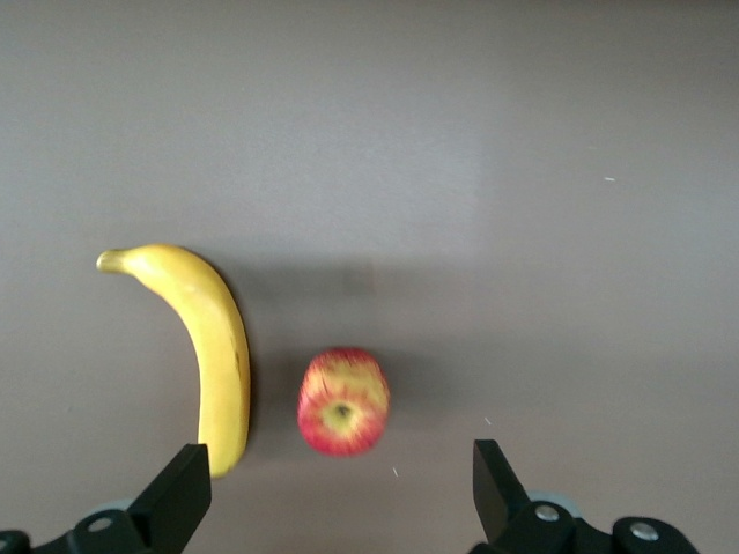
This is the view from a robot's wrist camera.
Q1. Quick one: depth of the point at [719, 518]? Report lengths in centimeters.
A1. 39.6 cm

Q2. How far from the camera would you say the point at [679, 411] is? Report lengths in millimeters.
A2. 382 mm

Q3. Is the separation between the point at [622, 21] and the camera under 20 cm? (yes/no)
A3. no

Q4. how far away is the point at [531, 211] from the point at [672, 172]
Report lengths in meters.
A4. 0.120 m

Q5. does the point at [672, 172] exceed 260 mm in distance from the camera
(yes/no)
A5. yes

